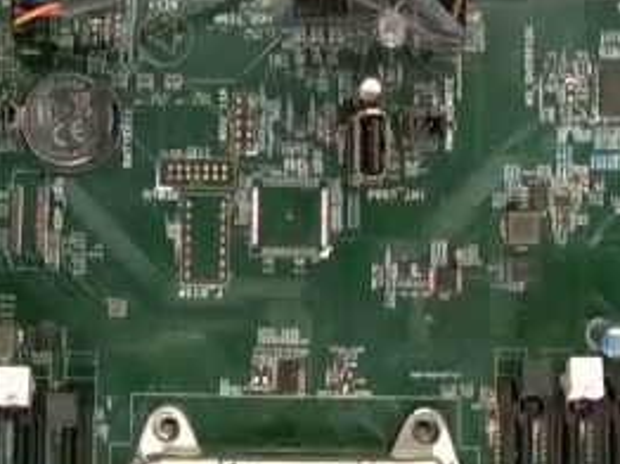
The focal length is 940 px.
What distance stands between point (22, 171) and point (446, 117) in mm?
94

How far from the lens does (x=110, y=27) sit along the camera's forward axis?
204 mm

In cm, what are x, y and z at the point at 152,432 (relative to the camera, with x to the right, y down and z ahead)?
(-3.4, 4.3, 20.4)

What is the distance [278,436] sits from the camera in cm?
20.6

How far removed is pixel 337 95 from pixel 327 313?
0.048 m

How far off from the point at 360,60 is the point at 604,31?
5.5 cm

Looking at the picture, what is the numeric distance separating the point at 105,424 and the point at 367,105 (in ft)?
0.292

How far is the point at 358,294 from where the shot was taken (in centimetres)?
20.7

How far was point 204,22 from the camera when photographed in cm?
20.5

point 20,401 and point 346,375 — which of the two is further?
point 346,375

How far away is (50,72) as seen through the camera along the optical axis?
0.665 feet

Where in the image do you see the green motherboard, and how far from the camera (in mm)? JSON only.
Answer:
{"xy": [453, 294], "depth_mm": 208}

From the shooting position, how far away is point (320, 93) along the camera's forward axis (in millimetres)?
207

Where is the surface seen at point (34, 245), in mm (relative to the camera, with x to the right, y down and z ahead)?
(-61, 3, 203)

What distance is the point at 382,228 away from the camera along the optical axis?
0.207 metres

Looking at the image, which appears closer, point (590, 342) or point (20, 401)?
point (20, 401)

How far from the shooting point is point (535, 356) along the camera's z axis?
20.9 centimetres
